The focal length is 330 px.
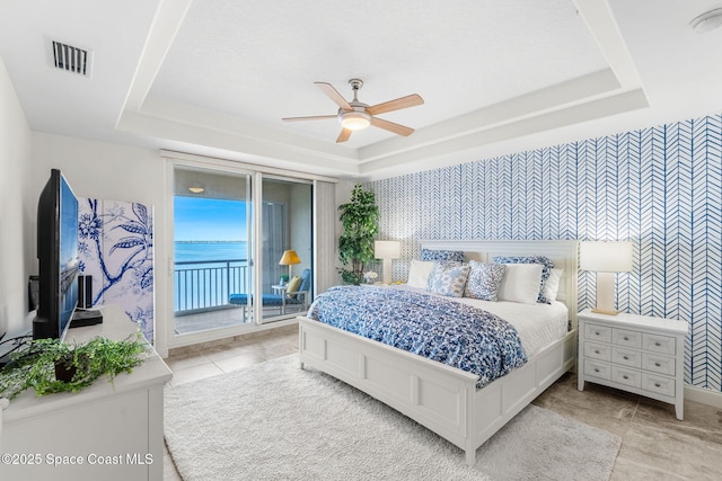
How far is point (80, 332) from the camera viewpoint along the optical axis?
6.74 feet

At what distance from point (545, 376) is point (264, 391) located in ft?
8.25

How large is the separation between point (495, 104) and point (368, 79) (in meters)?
1.44

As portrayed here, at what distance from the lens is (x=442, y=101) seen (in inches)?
133

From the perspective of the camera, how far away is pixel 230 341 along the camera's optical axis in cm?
450

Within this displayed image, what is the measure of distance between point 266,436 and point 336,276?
3451 millimetres

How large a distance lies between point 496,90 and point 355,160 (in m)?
2.46

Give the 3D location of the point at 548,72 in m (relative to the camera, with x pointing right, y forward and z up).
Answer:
(1.56, 2.77, 1.40)

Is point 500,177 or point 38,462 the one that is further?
point 500,177

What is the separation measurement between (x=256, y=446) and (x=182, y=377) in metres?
1.58

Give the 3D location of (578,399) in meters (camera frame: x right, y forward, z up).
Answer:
(1.89, 2.91, -1.39)

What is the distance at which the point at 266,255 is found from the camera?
4934mm

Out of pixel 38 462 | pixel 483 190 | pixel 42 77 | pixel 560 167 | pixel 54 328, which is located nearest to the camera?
pixel 38 462

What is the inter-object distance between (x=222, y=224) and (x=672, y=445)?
16.7 feet

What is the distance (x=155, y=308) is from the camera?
3.87 m

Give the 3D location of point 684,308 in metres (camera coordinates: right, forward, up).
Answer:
(2.85, 2.94, -0.60)

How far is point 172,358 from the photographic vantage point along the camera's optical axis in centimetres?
394

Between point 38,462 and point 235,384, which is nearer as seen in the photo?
point 38,462

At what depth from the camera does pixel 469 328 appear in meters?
2.32

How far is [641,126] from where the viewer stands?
120 inches

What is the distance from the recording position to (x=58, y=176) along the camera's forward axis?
141 cm

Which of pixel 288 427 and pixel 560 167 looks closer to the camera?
pixel 288 427

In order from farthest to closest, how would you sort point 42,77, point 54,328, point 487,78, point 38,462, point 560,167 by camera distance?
point 560,167 → point 487,78 → point 42,77 → point 54,328 → point 38,462
